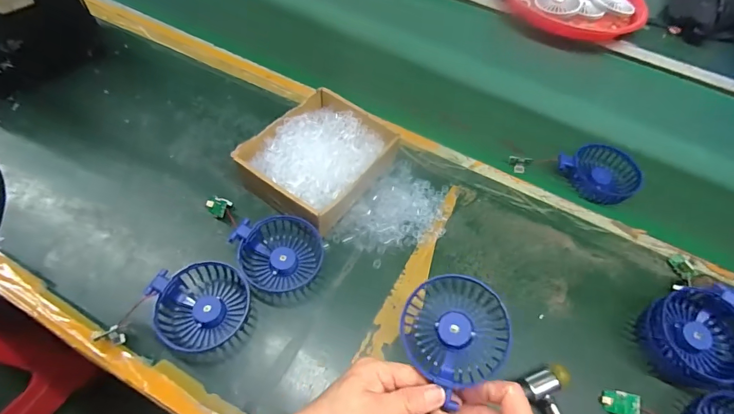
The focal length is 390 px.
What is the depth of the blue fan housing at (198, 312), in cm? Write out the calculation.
Endpoints: (146, 290), (250, 290)
True span ≈ 10.8 cm
Span in the image = 250 - 146 = 104 px
Depth = focal length × true span / span in the image = 390 × 10.8 / 104 = 40.5 cm
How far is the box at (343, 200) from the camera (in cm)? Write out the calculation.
Endpoints: (359, 106), (267, 204)
True span ≈ 17.2 cm
Span in the image = √((359 - 267)² + (204 - 106)²) = 134 px
Depth = focal length × true span / span in the image = 390 × 17.2 / 134 = 50.1 cm
